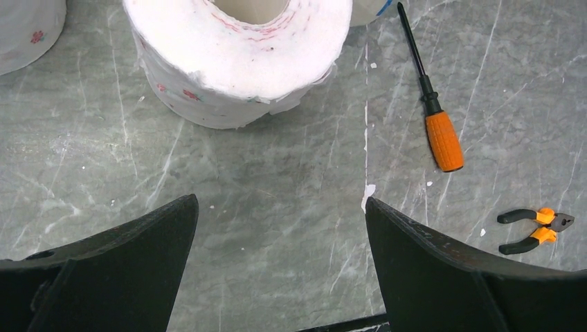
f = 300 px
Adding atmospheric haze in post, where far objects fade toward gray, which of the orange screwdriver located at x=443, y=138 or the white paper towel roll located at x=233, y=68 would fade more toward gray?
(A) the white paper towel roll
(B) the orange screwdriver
B
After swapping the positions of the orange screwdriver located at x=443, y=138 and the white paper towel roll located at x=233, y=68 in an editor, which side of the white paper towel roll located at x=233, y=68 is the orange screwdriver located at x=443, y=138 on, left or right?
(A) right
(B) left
B
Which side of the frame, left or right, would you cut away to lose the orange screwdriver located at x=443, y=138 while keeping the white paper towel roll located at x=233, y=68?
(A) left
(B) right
B
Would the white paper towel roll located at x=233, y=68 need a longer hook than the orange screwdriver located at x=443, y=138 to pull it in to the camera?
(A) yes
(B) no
B
